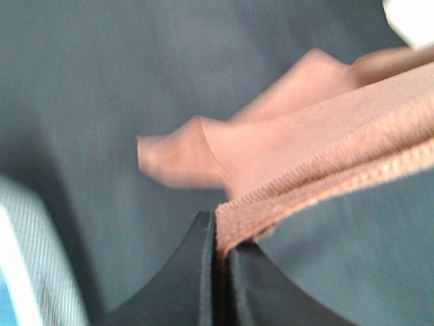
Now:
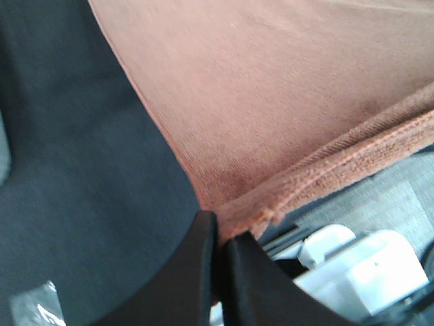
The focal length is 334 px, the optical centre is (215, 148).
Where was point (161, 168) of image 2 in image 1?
out of view
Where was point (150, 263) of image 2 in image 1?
out of view
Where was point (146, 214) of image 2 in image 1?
out of view
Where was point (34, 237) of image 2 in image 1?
out of view
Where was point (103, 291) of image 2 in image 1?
out of view
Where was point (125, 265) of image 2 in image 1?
out of view
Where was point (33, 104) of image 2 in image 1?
out of view
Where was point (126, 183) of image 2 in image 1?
out of view
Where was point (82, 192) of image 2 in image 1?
out of view
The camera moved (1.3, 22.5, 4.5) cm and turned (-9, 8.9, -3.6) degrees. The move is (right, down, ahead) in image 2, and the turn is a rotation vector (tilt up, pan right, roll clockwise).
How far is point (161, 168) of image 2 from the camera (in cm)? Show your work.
Same point in image 1: out of view, so can't triangulate
Estimated depth ≈ 40.6 cm
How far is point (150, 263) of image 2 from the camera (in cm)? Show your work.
Same point in image 1: out of view, so can't triangulate
Estimated depth ≈ 38.7 cm
